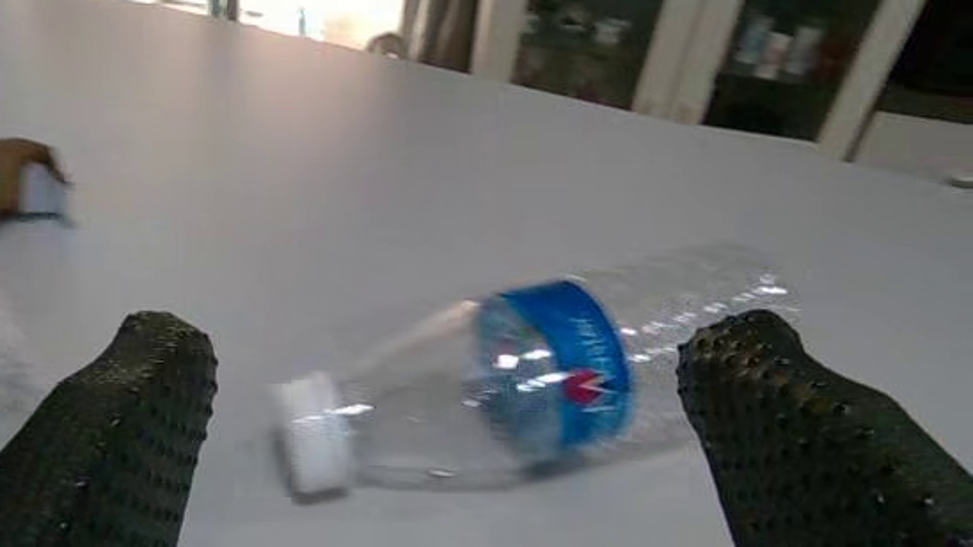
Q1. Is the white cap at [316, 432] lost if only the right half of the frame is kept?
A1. yes

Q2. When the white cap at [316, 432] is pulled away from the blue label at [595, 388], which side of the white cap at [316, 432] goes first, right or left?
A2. left

